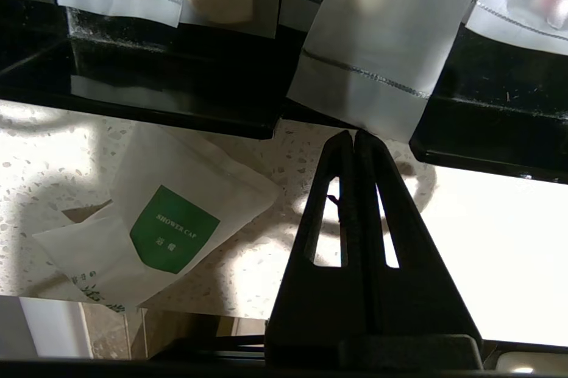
required jaw opening for the green label @ (172,230)	0.026 meters.
the green label @ (172,230) depth	0.152 meters.
